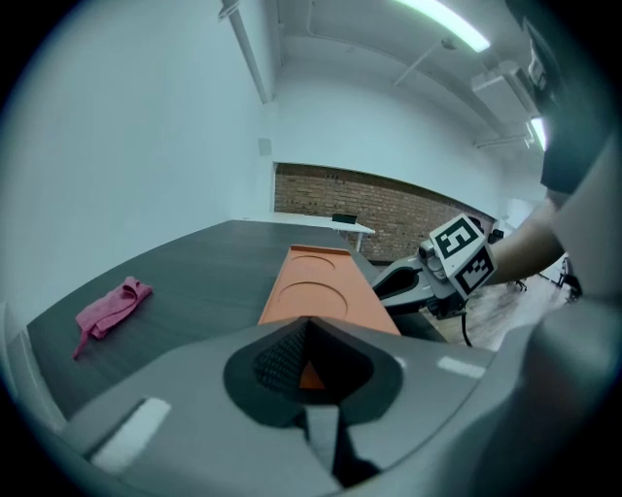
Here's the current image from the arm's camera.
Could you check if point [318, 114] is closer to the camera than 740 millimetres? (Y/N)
N
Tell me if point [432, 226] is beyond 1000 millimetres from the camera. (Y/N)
Y
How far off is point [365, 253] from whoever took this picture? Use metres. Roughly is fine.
approx. 2.17 metres
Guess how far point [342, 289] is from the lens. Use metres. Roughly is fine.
approx. 0.19 metres
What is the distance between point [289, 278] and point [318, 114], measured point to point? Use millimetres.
approx. 2058 millimetres
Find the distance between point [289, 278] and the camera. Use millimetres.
approx. 203 millimetres
